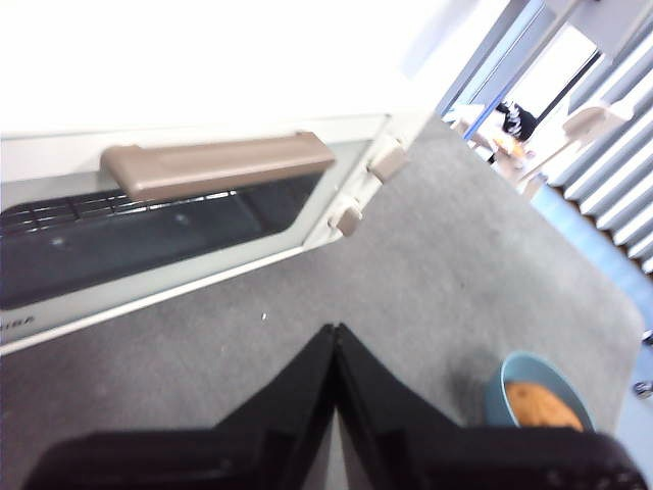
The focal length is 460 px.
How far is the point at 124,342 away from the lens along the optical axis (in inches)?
13.96

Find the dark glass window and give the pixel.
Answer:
(134,240)

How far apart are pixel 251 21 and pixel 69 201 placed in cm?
19.8

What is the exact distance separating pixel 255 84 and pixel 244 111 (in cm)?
3.6

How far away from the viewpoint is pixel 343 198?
1.387 ft

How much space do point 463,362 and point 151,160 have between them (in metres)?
0.410

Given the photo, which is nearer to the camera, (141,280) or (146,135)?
(146,135)

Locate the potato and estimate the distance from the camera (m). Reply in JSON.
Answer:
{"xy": [541, 405], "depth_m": 0.437}

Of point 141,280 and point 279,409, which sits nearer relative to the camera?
point 279,409

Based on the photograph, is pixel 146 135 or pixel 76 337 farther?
pixel 76 337

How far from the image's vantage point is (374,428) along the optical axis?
0.077 m

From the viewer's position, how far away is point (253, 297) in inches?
17.25

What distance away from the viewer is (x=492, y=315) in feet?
1.949

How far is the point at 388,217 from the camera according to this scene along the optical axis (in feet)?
2.065

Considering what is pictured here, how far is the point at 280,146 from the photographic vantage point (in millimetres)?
277

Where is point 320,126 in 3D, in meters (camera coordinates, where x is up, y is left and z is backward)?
(0.080, 0.009, -0.310)

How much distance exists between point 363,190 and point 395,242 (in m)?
0.179

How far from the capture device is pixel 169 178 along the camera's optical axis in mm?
220

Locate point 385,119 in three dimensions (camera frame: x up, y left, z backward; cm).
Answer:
(9.8, -4.0, -36.0)
